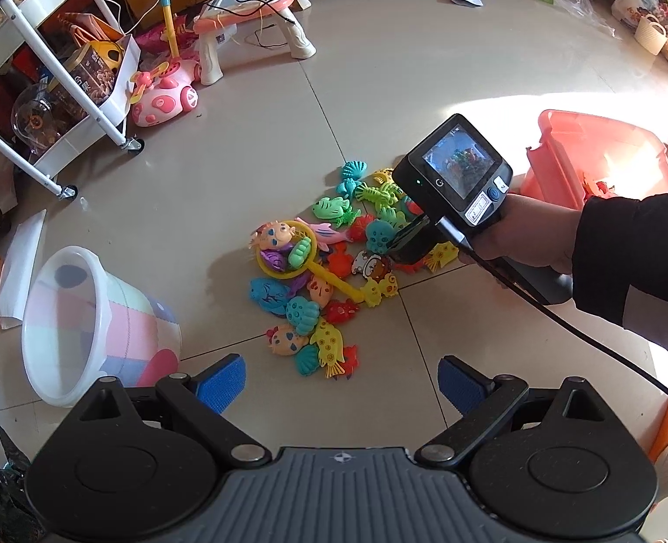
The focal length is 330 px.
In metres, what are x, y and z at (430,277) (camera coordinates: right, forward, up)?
(0.130, 0.421, -0.008)

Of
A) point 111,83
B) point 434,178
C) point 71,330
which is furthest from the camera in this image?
point 111,83

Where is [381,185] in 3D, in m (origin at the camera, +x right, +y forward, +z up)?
(0.070, 0.463, 0.127)

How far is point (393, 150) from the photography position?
497mm

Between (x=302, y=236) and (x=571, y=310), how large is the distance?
0.407 m

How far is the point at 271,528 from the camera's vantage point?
3.9cm

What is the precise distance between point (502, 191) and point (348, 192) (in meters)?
0.265

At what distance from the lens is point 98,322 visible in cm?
26.0

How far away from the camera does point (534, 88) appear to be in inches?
20.78

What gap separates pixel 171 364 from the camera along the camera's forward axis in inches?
15.85

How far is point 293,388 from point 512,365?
293 mm

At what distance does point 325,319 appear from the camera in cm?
40.7

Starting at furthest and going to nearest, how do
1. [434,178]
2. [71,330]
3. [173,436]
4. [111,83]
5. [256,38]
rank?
[256,38] > [111,83] > [71,330] > [434,178] > [173,436]

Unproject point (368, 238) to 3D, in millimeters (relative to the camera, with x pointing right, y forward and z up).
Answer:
(46, 434, 45)

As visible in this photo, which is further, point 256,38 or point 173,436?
point 256,38

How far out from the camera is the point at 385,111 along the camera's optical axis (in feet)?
1.730

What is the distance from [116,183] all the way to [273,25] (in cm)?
58.1

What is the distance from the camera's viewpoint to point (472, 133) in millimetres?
241

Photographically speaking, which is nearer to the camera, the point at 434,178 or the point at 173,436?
the point at 173,436

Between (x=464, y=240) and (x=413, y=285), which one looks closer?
(x=464, y=240)

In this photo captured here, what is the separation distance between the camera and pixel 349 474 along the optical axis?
5.4 centimetres

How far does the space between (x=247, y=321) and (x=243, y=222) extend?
0.156 metres

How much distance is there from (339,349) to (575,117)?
0.449m
